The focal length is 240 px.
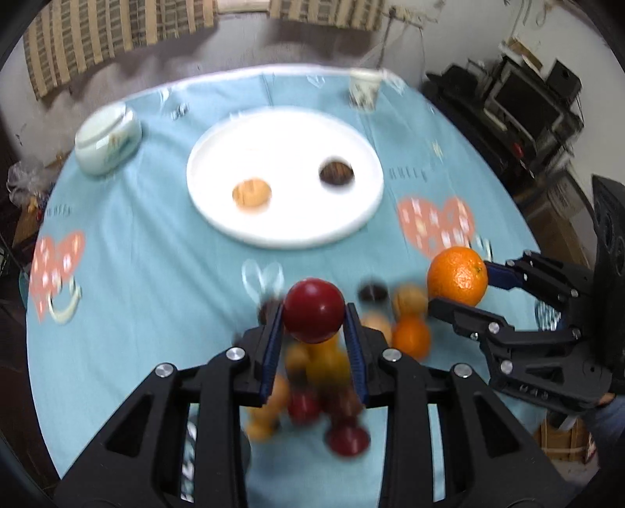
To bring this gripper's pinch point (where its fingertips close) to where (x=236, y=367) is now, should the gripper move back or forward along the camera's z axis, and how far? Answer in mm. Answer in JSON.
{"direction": "back", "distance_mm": 59}

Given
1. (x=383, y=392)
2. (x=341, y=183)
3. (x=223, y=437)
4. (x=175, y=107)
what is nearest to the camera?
(x=223, y=437)

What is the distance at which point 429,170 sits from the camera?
0.36m

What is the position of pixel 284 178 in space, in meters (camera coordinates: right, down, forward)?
(-0.037, -0.092, 0.308)

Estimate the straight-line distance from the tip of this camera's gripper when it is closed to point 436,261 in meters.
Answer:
0.09

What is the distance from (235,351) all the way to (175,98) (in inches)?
21.58

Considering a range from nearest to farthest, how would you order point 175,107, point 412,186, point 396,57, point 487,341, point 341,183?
point 487,341 → point 341,183 → point 412,186 → point 175,107 → point 396,57

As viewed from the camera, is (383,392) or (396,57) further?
(396,57)

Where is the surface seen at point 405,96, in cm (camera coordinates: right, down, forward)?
(23.9, -39.0, 49.5)

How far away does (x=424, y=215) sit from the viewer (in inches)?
12.41

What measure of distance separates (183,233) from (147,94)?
0.47 metres

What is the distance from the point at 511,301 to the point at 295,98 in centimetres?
53.8

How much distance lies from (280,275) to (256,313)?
0.05 meters

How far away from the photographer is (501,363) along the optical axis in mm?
82

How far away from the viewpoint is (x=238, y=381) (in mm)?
69

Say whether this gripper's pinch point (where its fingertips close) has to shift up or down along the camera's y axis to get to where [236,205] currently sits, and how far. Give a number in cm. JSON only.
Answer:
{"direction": "up", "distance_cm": 8.2}

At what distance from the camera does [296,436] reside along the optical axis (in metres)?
0.17

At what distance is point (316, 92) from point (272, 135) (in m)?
0.20

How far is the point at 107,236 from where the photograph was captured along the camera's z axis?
0.753 ft

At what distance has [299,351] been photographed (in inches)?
7.87

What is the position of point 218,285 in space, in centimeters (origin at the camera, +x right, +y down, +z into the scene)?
(-9.6, 3.9, 23.0)

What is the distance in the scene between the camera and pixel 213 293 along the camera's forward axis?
22.6 centimetres

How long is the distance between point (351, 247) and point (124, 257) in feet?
0.90

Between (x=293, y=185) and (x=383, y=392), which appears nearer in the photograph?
(x=383, y=392)

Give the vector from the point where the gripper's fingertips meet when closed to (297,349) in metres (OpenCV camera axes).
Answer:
(-0.013, 0.056, 0.071)

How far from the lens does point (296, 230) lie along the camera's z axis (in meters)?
0.27

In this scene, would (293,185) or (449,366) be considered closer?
(449,366)
